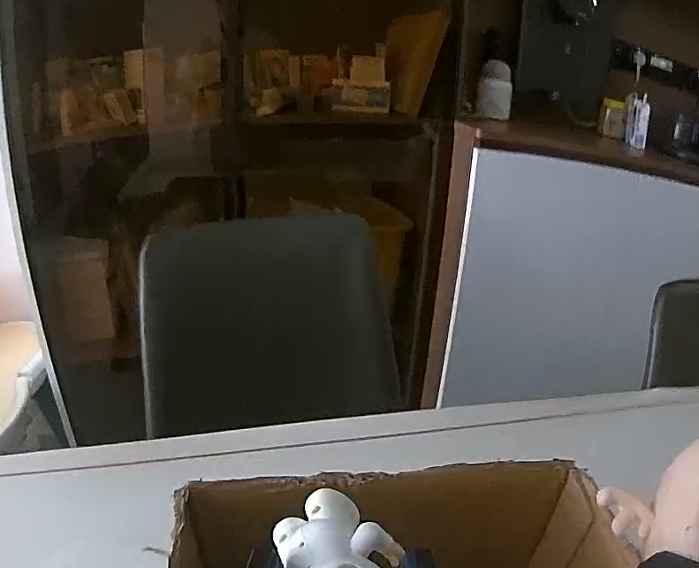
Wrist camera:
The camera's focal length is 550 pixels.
[request] Say the depth of the spot at 246,274. In cm, please.
[reply] ~80.4 centimeters
[request] Say the depth of the open cardboard box at 524,534. In cm, please.
[reply] ~31.2 centimeters
[request] Say the depth of the spot at 682,424. In cm, please.
[reply] ~58.7 centimeters
[request] Say the depth of the spot at 49,142. In cm, please.
[reply] ~90.3 centimeters
[request] Say the depth of the spot at 527,161. In cm, please.
[reply] ~96.3 centimeters
[request] Say the depth of the spot at 408,136. In cm, please.
[reply] ~114.9 centimeters
[request] From the camera, how far is the spot at 302,317? In cm, please.
[reply] ~83.0 centimeters
[request] What is the direct line distance between the spot at 682,424 and the open cardboard box at 524,534? In cm, please.
[reply] ~41.7 centimeters
